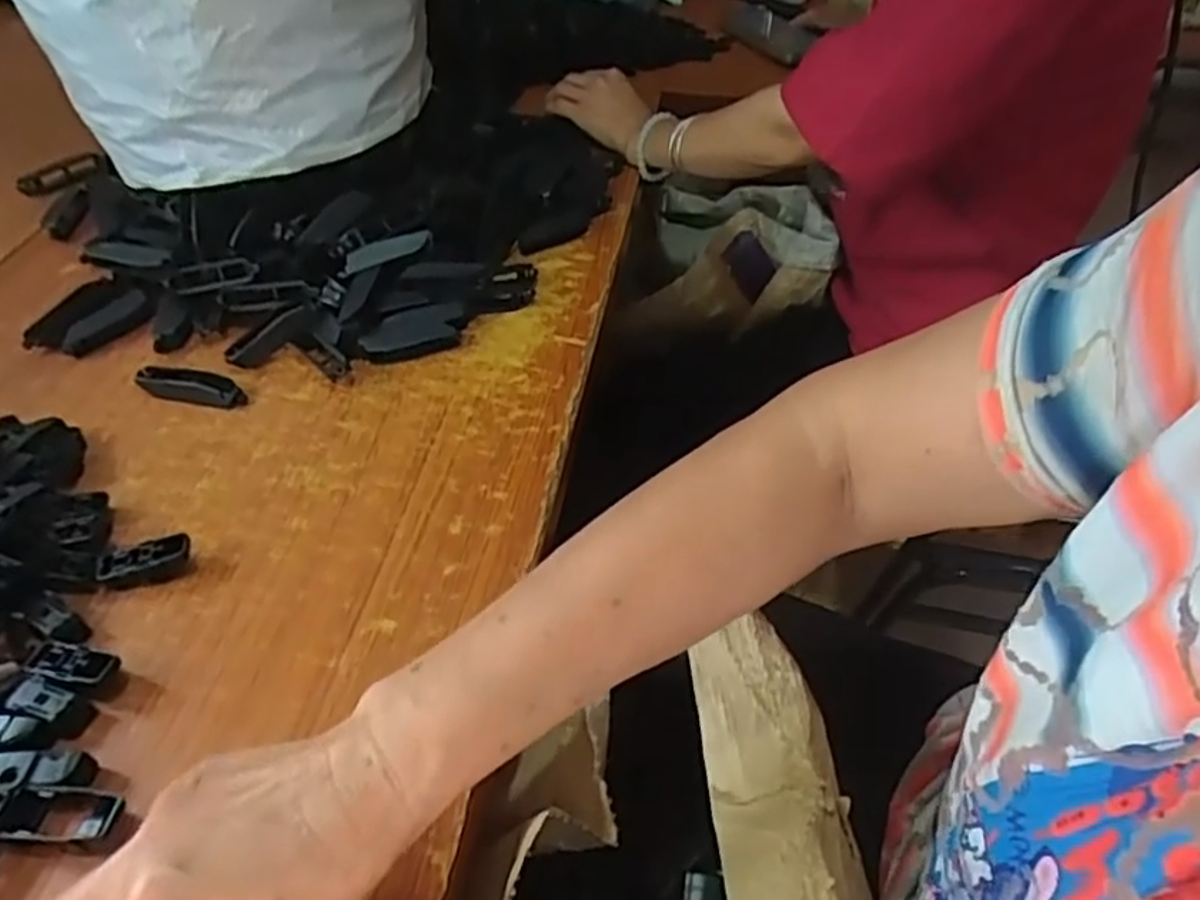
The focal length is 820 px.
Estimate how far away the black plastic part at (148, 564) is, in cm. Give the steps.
Opposite edges: (94, 575), (191, 552)
Actual span: about 5.7 cm
Span in pixels = sqrt((191 - 94)^2 + (575 - 552)^2) = 100 px
Distance from the camera = focal length * actual span / span in pixels = 820 * 5.7 / 100 = 46.7 cm
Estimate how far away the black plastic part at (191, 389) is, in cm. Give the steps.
Opposite edges: (134, 378), (248, 397)
Actual span: about 8.0 cm
Span in pixels = sqrt((248 - 134)^2 + (397 - 378)^2) = 116 px
Distance from the camera = focal length * actual span / span in pixels = 820 * 8.0 / 116 = 56.6 cm
